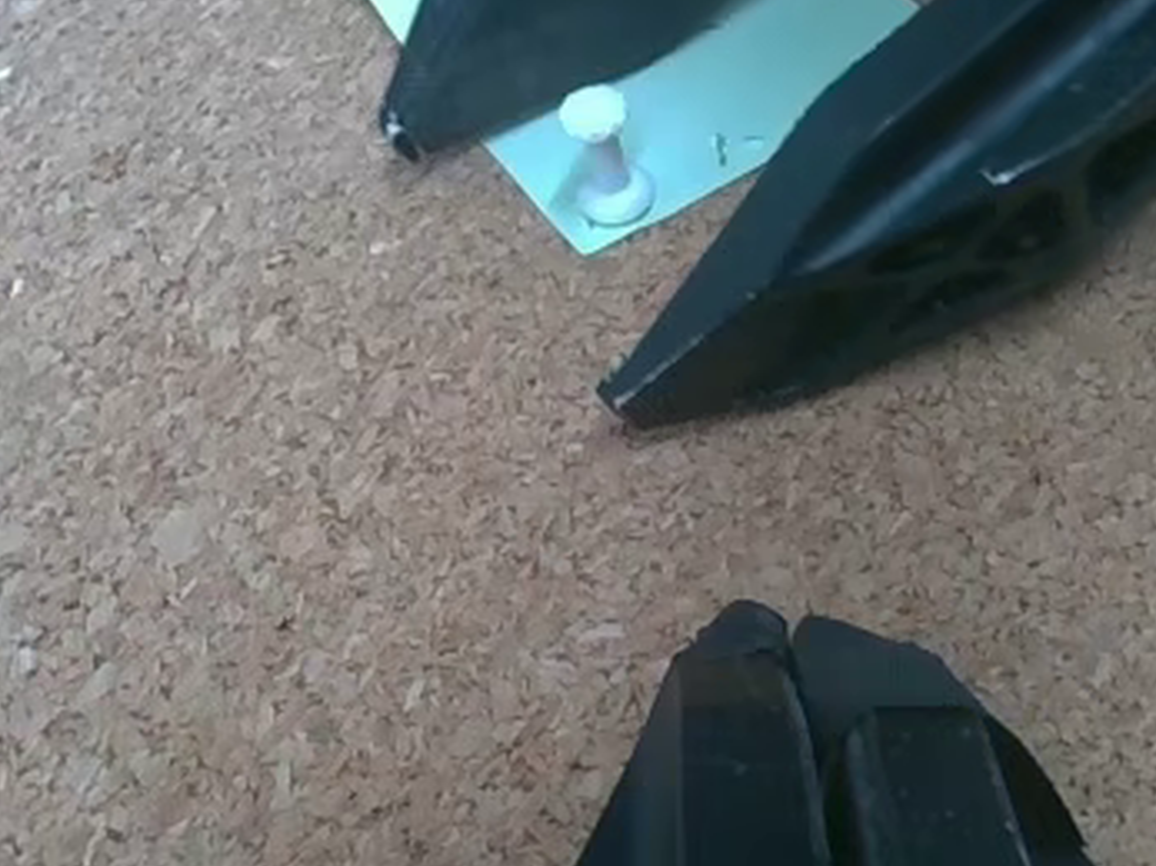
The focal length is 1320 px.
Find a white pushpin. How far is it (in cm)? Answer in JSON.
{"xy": [614, 194], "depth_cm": 13.2}
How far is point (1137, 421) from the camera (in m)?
0.116
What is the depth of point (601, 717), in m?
0.105
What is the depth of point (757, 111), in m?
0.139
